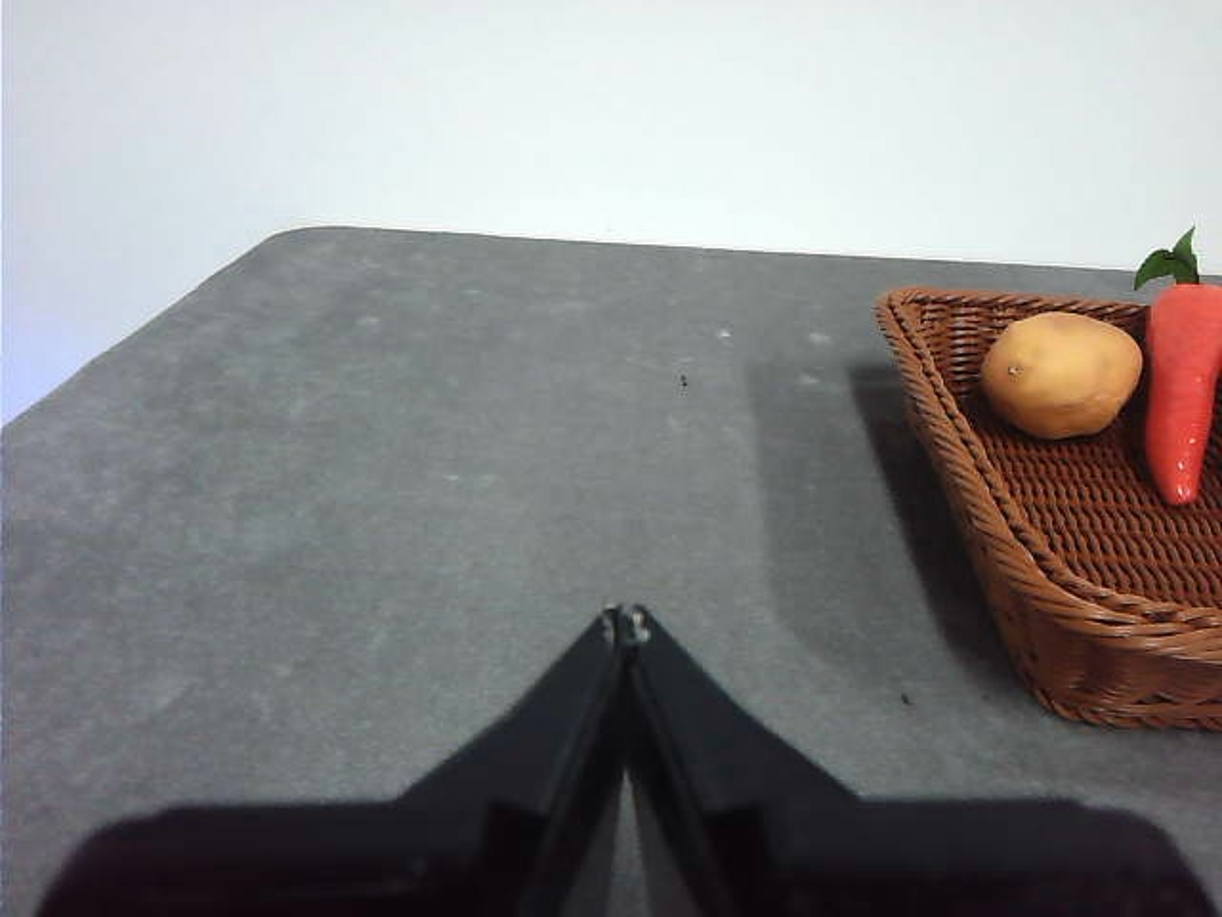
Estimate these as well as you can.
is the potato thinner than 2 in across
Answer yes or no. no
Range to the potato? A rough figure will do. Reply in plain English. The potato appears at a camera distance of 16 in.
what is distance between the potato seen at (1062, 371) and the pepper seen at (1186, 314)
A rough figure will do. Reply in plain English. distance from the potato seen at (1062, 371) to the pepper seen at (1186, 314) is roughly 3 in
